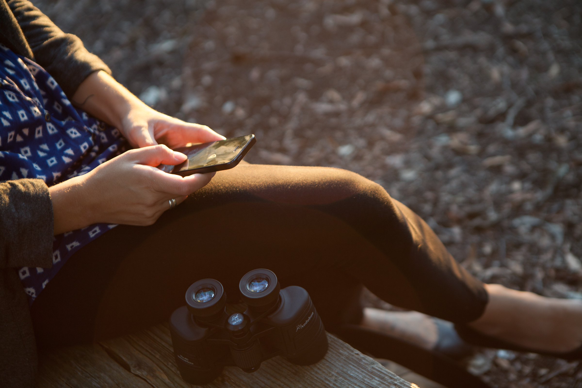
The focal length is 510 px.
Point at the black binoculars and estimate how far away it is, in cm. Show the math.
Pixel: (246, 328)
Endpoints: (172, 337), (320, 318)
Apparent span = sqrt((320 - 172)^2 + (337 - 318)^2) = 149 px
True span ≈ 17.1 cm
Distance = focal length * true span / apparent span = 510 * 17.1 / 149 = 58.5 cm
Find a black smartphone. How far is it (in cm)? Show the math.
Pixel: (211, 156)
Endpoints: (157, 167), (255, 142)
Apparent span = sqrt((255 - 157)^2 + (167 - 142)^2) = 101 px
True span ≈ 12.6 cm
Distance = focal length * true span / apparent span = 510 * 12.6 / 101 = 63.6 cm
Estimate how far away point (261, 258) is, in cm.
64.1
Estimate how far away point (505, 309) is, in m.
0.799
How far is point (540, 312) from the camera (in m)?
0.822
